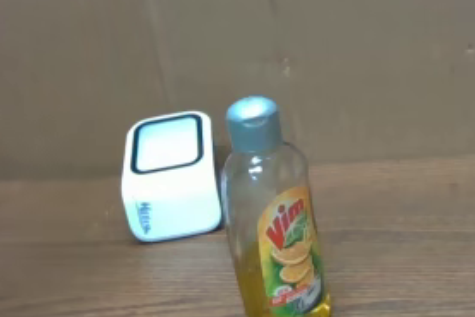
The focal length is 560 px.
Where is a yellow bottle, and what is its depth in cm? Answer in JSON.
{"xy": [264, 177], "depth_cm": 33.0}
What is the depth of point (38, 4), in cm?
64.2
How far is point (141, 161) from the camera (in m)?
0.538
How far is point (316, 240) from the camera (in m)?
0.360
